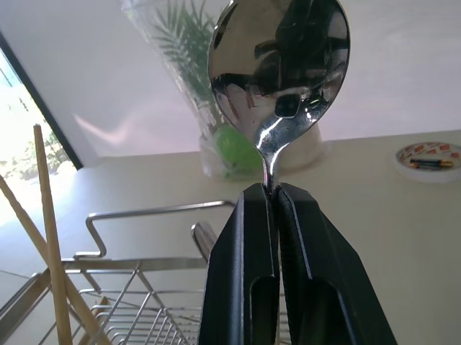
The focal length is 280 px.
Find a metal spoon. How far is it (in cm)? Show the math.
Position in the image: (279, 52)
Edges: (215, 96), (336, 96)
Apparent size = 336 − 215 = 121 px
Physical size ≈ 4.6 cm
Depth = focal length × physical size ÷ apparent size = 280 × 4.6 ÷ 121 = 10.6 cm
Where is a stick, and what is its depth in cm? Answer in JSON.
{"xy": [56, 271], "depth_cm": 18.8}
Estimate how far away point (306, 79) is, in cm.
10.2
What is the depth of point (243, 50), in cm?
9.9
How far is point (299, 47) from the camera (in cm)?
9.8
